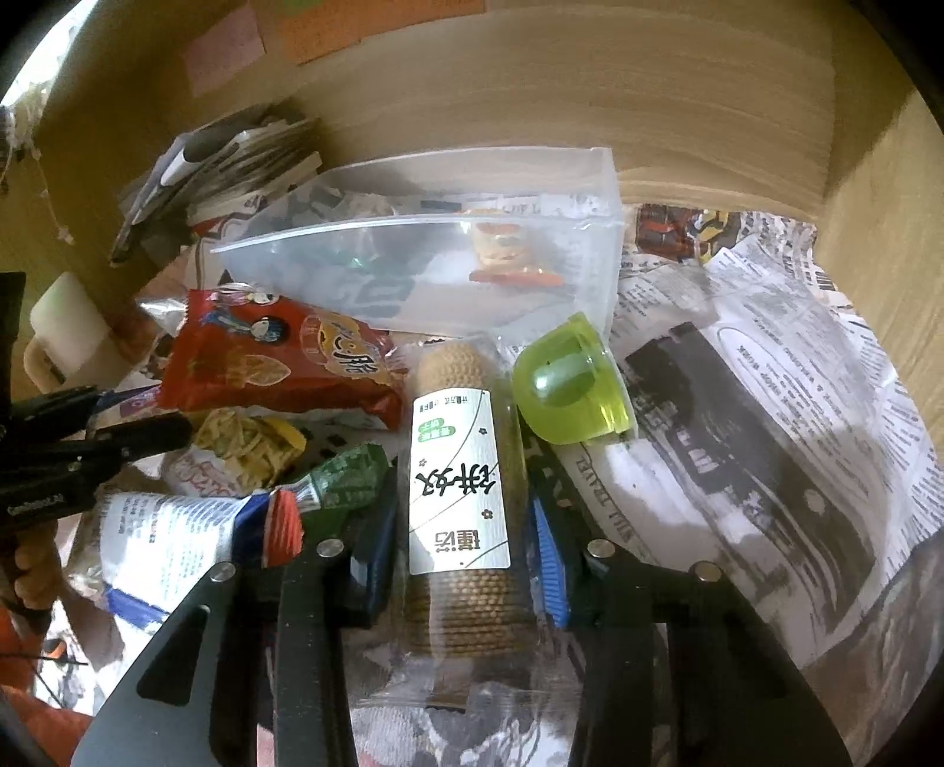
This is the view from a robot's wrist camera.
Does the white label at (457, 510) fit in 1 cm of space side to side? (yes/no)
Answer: no
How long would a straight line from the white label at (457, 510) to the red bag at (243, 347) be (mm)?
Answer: approx. 105 mm
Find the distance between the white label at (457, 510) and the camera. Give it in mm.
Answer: approx. 91 mm
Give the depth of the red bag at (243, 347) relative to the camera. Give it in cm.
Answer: approx. 12.7 cm
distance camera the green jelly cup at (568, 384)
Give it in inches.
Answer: approx. 5.1 in
